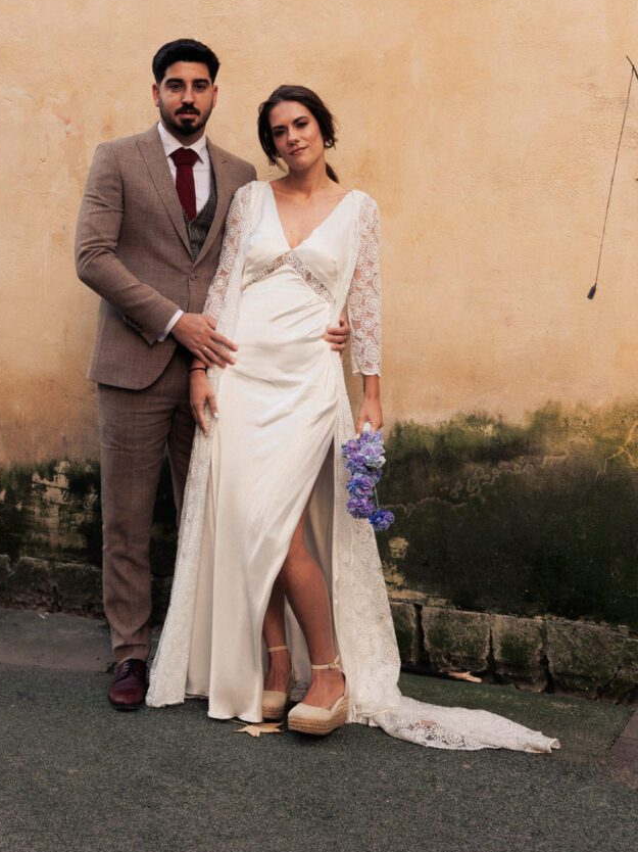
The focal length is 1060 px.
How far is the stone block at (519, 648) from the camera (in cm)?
385.2
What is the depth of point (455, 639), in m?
3.955
